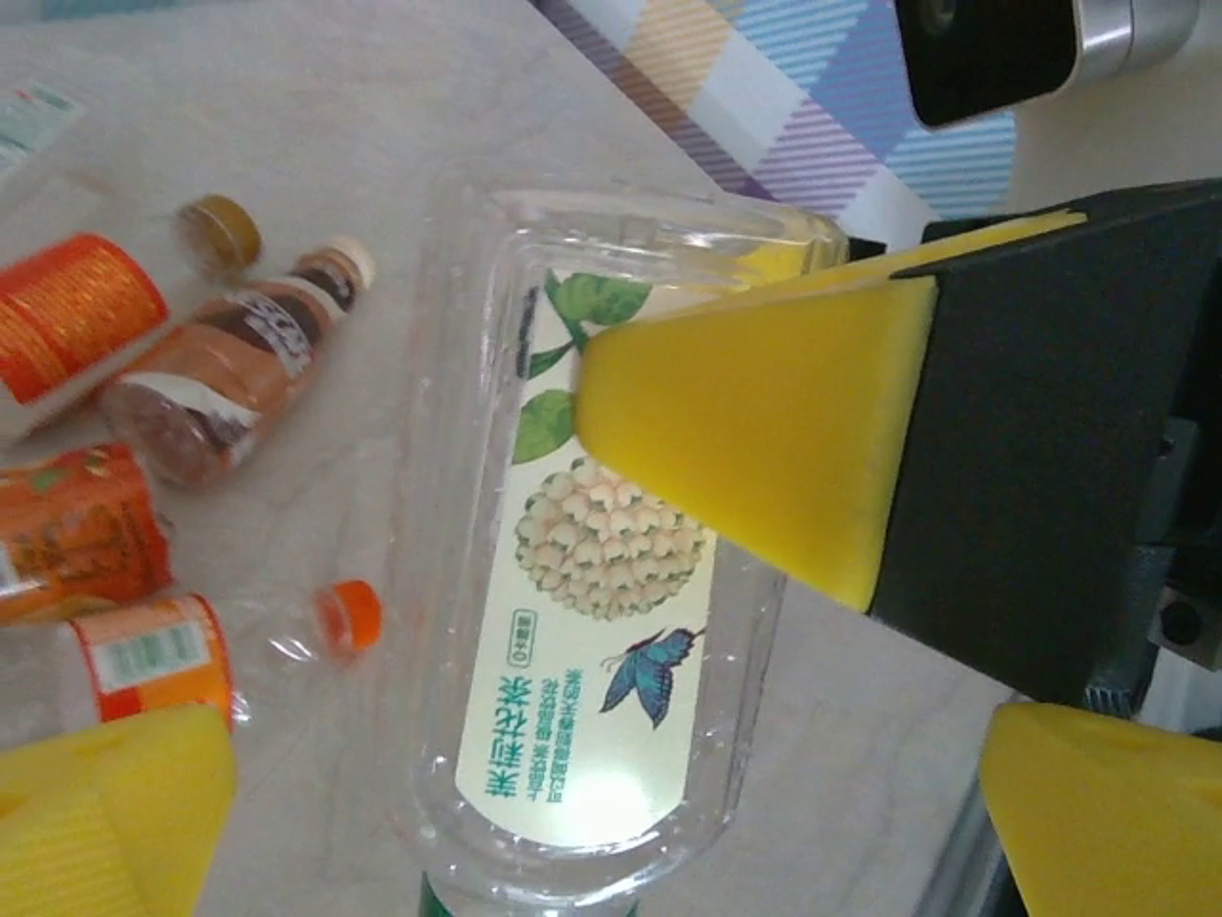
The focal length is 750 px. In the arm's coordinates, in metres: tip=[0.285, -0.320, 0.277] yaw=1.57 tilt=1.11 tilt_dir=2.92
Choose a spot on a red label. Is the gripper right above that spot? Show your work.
Red label: pixel (79, 300)
Going straight down, the gripper lands at: (576, 763)
Offset right in the picture ~ -0.152 m
Offset up in the picture ~ 0.208 m
Picture right, in the arm's axes = (cos(yaw), sin(yaw)) = (cos(1.57), sin(1.57)) = (0.001, 1.000)
Picture up, in the arm's axes = (-sin(yaw), cos(yaw)) = (-1.000, 0.001)
Move = offset right * picture right + offset up * picture up = -0.152 * (0.001, 1.000) + 0.208 * (-1.000, 0.001) = (-0.208, -0.152) m
Goal = tip + move = (0.285, -0.320) + (-0.208, -0.152) = (0.077, -0.472) m
Length of the move = sqrt((-0.208)**2 + (-0.152)**2) = 0.258 m
Lined up (within 0.02 m)? 0.258 >= 0.02, so no
